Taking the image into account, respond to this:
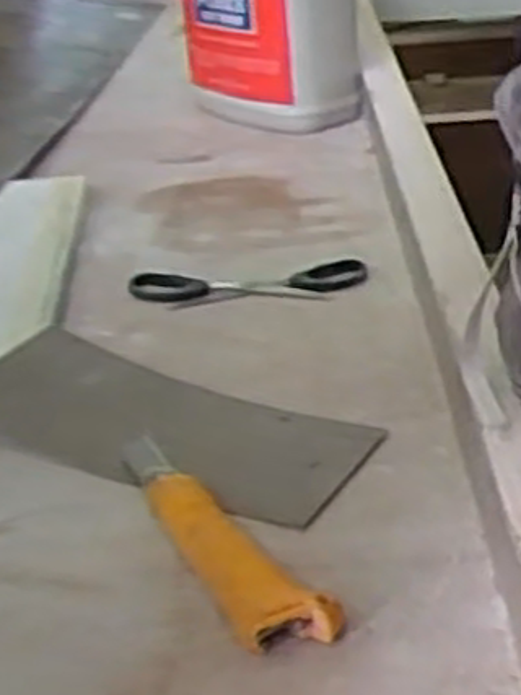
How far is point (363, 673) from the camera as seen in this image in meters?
0.438

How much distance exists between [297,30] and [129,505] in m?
0.628

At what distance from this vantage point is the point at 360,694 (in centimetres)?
42.6

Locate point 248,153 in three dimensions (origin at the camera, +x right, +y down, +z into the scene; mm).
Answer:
(-10, -176, 1079)

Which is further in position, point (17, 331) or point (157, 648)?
point (17, 331)

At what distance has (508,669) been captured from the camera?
42.7 centimetres

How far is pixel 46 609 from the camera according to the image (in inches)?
19.38

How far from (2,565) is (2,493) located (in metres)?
0.075

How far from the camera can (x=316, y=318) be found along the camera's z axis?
73.4 cm

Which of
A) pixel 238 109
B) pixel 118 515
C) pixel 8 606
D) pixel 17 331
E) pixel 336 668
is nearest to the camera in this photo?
pixel 336 668

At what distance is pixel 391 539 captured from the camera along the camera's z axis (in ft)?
1.723

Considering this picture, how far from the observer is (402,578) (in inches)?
19.59

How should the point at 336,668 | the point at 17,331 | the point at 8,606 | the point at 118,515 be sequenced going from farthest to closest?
the point at 17,331 > the point at 118,515 > the point at 8,606 > the point at 336,668

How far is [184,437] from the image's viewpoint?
616 millimetres

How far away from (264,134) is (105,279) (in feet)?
1.158

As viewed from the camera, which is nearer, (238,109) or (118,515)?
(118,515)

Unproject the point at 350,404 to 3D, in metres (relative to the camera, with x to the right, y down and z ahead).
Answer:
(0.051, 0.032, 0.635)

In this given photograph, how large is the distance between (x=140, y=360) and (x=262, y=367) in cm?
7.6

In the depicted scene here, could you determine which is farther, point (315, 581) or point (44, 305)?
point (44, 305)

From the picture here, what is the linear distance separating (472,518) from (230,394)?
194mm

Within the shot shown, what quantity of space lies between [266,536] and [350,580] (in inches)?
1.77

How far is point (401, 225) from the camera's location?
2.795 ft

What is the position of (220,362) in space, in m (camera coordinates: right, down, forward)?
(-0.024, 0.010, 0.703)
